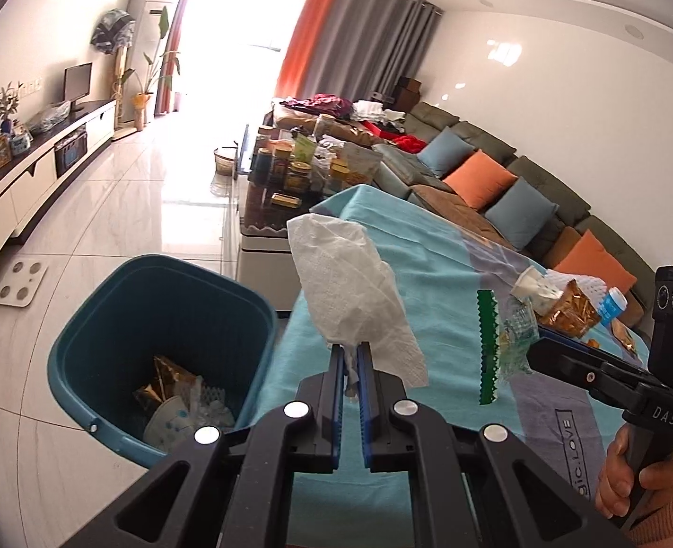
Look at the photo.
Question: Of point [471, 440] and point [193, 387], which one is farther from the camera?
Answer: point [193, 387]

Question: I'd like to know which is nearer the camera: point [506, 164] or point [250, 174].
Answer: point [250, 174]

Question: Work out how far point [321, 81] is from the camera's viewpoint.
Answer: 309.7 cm

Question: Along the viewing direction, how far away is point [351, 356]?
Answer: 13.2 cm

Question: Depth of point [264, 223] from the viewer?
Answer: 89.1 cm

